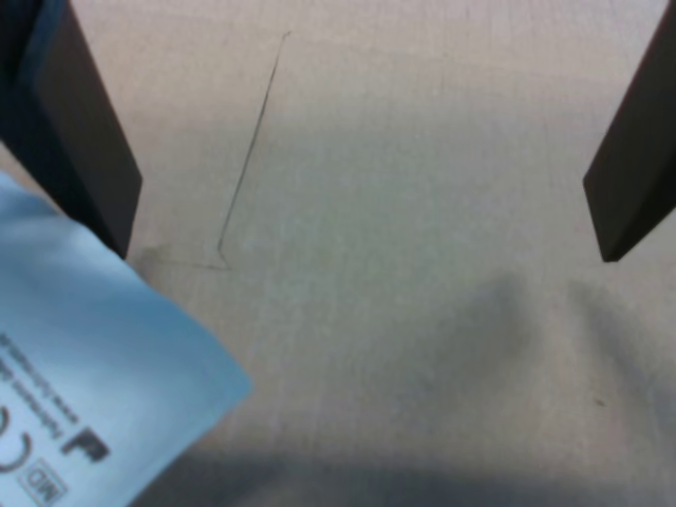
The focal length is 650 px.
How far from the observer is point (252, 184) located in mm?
142

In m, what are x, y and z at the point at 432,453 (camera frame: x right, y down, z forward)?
(0.015, 0.033, 0.107)

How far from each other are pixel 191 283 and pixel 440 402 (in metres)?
0.051

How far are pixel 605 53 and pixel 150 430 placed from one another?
166 mm

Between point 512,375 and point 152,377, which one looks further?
point 512,375

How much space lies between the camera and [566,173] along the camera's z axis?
0.501 feet

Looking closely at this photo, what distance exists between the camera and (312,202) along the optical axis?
0.459ft

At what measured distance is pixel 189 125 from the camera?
0.152 m

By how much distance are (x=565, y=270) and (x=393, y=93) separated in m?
0.064

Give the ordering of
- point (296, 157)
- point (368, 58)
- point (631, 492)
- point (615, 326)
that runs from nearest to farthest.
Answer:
1. point (631, 492)
2. point (615, 326)
3. point (296, 157)
4. point (368, 58)

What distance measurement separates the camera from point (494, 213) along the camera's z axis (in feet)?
0.468

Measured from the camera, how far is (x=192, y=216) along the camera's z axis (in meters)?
0.135

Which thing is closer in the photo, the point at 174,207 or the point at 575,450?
the point at 575,450

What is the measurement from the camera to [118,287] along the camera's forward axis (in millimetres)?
87

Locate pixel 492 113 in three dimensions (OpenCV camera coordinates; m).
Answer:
(0.038, -0.035, 0.165)

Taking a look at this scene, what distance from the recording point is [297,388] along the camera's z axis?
0.367 feet

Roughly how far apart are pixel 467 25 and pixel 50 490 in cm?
16.4

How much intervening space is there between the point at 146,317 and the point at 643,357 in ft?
0.297

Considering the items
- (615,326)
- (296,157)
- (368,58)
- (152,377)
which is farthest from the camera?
(368,58)

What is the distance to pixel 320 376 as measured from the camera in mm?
114

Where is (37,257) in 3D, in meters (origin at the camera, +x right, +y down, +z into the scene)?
(-0.040, 0.001, 0.088)

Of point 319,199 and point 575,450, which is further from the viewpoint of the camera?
point 319,199

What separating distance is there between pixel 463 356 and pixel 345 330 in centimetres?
2.2
